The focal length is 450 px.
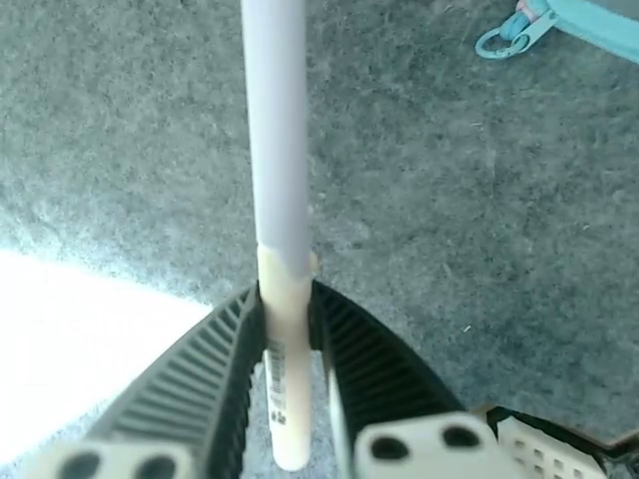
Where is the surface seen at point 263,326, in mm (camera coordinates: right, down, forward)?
(-15, 24, 124)

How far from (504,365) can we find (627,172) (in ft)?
0.370

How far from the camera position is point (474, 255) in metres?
0.234

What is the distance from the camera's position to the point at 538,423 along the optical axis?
235mm

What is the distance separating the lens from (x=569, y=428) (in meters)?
0.235

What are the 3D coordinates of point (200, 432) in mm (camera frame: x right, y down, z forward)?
(-21, 34, 79)

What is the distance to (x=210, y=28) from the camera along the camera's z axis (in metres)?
0.246

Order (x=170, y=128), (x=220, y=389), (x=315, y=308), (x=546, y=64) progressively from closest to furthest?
(x=220, y=389) < (x=315, y=308) < (x=546, y=64) < (x=170, y=128)

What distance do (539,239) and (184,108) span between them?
0.202 m

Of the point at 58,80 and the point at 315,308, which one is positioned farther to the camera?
the point at 58,80

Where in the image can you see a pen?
[278, 150]

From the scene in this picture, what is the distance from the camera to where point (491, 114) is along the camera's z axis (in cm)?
22.4

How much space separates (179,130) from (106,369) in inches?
6.02

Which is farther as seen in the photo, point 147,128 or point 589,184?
point 147,128

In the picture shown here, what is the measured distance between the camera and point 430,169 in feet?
0.762

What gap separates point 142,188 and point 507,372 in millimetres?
226

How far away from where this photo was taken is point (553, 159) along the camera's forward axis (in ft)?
0.728

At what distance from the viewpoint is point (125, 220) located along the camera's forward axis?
267 millimetres
